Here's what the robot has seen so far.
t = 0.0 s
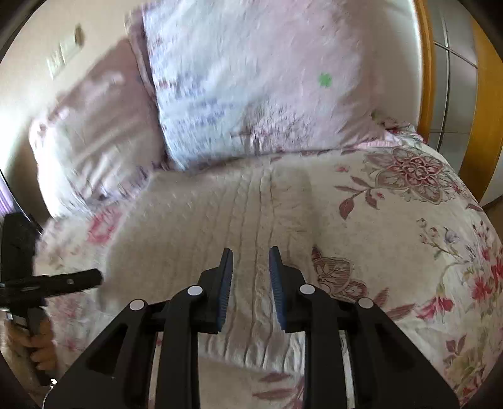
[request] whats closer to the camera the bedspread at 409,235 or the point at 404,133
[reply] the bedspread at 409,235
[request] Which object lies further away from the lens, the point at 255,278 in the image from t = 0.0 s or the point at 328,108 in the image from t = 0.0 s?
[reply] the point at 328,108 in the image from t = 0.0 s
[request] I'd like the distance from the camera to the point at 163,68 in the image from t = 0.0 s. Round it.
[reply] 24 cm
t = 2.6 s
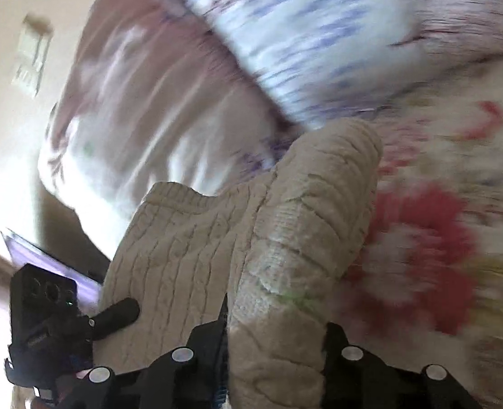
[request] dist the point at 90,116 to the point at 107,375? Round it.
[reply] 33 cm
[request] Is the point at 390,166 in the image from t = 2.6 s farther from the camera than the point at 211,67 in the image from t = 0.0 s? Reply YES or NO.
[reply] NO
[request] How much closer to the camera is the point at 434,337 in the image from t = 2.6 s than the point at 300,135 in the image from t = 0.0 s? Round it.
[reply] 18 cm
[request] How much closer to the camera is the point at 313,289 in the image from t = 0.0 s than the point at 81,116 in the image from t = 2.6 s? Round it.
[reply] 23 cm
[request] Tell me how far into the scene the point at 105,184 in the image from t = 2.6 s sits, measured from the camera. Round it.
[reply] 35 cm
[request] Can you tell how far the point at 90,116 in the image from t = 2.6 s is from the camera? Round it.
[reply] 30 cm
